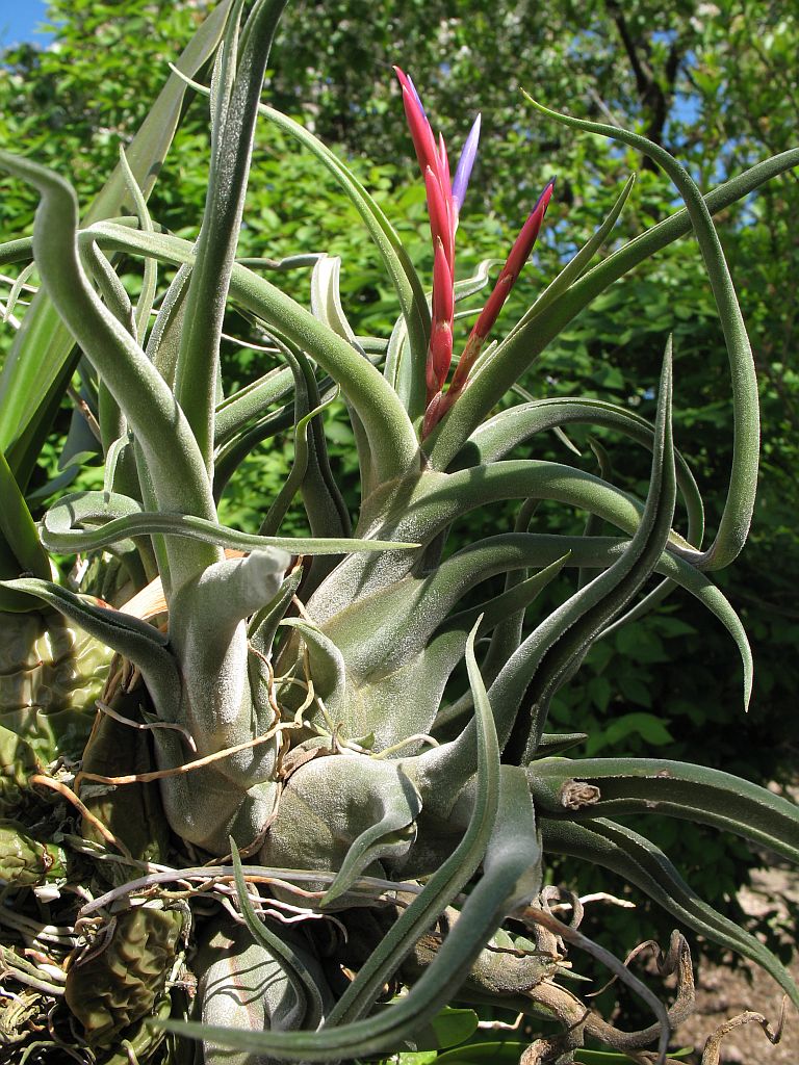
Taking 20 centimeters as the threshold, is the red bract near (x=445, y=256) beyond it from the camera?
yes

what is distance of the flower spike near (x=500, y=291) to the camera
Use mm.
It's 304 millimeters away.

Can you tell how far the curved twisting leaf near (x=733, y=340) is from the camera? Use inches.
About 11 inches.

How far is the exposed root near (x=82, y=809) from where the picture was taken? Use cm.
About 28 centimeters.

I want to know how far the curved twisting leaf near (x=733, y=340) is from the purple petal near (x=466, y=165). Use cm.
My estimate is 8 centimeters.

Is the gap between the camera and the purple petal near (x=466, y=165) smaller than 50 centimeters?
yes

